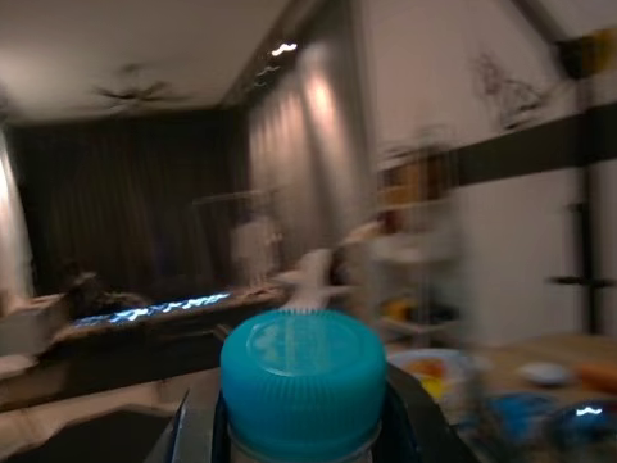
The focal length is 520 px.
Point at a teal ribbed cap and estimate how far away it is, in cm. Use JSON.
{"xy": [300, 372], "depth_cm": 7.7}
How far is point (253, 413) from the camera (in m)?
0.08
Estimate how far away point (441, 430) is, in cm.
7.8
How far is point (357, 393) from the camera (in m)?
0.08
